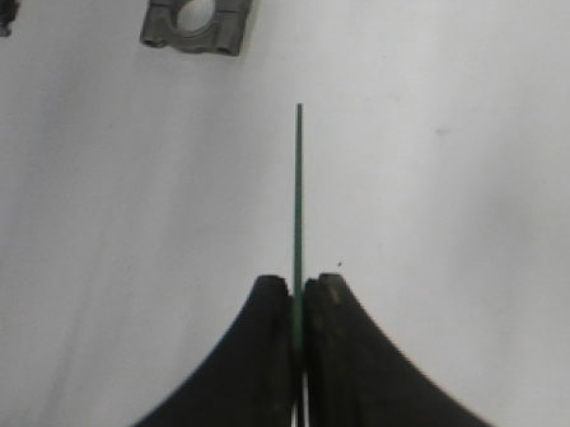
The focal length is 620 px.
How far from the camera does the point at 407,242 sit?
27.6 cm

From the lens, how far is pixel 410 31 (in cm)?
29.3

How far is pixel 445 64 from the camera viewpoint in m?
0.286

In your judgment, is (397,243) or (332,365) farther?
(397,243)

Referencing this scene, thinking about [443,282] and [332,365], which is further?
[443,282]

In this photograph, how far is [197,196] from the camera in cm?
30.4

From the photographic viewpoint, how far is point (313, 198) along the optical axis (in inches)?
11.41

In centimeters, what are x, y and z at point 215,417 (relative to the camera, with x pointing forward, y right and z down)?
(7.4, -0.8, 2.3)

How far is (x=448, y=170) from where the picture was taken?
0.277 meters

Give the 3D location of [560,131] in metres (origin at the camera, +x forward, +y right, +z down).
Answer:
(0.268, 0.119, -0.036)

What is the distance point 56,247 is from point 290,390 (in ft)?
0.806

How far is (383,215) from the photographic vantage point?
0.280 meters

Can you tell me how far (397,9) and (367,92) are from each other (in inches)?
1.74

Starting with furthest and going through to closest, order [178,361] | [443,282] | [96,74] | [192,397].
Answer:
[96,74] > [178,361] > [443,282] > [192,397]

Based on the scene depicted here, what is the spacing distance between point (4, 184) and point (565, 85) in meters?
0.280

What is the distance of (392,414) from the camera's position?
7.4 cm

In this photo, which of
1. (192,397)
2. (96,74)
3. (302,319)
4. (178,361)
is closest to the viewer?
(192,397)

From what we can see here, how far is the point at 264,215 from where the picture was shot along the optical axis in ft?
0.965

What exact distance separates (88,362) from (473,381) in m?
0.175

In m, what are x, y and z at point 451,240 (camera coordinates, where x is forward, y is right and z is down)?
(0.271, 0.072, 0.012)

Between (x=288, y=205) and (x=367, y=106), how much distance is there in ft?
0.197

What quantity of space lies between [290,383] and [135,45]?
267 millimetres

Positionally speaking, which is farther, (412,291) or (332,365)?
(412,291)
